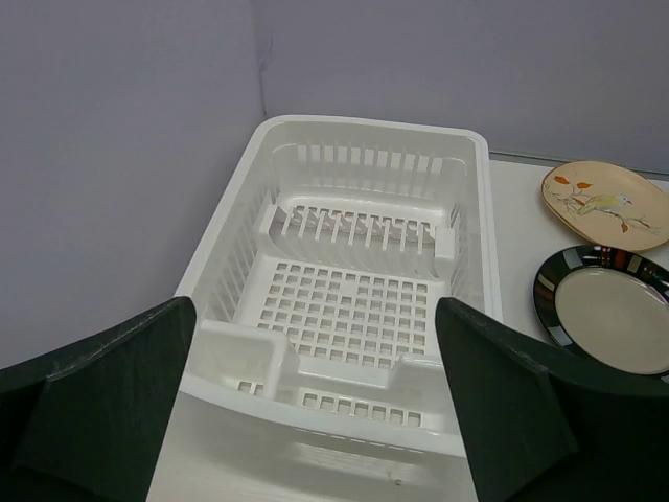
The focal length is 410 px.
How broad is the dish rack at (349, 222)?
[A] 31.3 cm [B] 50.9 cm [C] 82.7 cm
A
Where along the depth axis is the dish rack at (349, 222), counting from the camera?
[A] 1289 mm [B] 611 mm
B
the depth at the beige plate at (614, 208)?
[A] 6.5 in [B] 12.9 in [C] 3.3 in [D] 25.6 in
D
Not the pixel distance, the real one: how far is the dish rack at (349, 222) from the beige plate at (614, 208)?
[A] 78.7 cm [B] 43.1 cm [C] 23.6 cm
B
